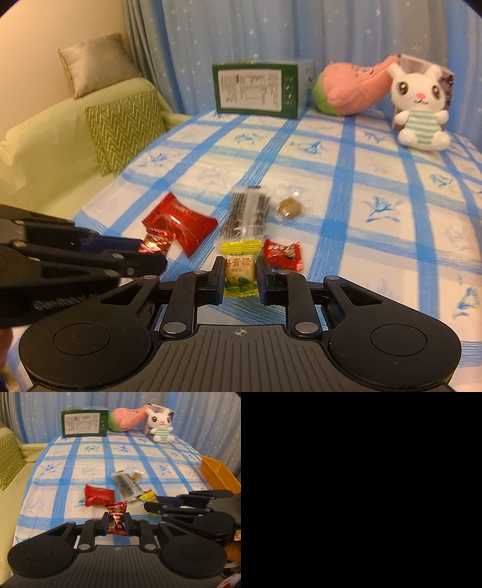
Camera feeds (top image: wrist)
how wide the small brown sweet at [289, 208] is? Report lengths in m. Answer: approximately 0.030 metres
What depth does the camera see the yellow candy at [240, 267] at? Report lengths in m. Answer: approximately 0.135 metres
If you stretched a string from the small brown sweet at [289, 208] straight to the yellow candy at [240, 267], how long would it be? Report lengths in m. Answer: approximately 0.126 metres
